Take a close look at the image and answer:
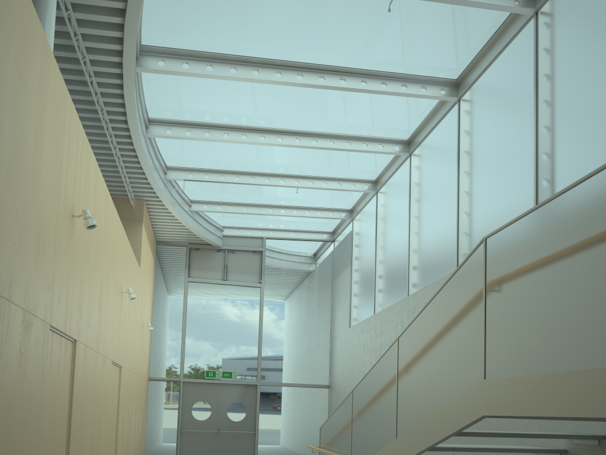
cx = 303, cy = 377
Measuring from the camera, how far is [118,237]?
284 inches

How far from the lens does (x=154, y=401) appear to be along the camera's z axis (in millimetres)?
12708

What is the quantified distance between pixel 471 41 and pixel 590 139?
2679mm

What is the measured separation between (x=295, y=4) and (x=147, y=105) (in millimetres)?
2965

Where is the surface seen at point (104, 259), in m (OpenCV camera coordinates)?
(-2.49, -1.49, 6.31)

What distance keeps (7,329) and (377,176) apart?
8.76 metres

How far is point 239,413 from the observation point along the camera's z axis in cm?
1318

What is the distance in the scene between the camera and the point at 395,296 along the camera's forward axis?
9340 millimetres

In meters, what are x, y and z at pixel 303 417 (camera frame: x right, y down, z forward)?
(0.02, 1.07, 13.47)

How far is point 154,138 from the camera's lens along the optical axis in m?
8.58

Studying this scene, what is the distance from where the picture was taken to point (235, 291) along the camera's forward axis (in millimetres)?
13309

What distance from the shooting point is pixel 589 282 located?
256cm

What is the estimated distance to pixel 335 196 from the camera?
11402 mm

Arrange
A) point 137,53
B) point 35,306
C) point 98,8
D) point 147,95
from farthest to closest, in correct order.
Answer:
1. point 147,95
2. point 137,53
3. point 98,8
4. point 35,306

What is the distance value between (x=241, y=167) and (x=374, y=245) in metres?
3.12

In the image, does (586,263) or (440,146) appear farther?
(440,146)

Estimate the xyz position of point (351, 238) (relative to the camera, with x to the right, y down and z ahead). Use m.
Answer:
(1.18, -3.40, 12.26)

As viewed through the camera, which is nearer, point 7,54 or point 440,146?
point 7,54

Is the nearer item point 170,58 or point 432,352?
point 432,352

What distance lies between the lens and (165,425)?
12732 millimetres

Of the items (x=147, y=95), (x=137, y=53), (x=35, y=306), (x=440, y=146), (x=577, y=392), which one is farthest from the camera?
(x=440, y=146)

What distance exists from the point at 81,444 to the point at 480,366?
4.28 metres

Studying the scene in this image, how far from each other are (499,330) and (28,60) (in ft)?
12.0
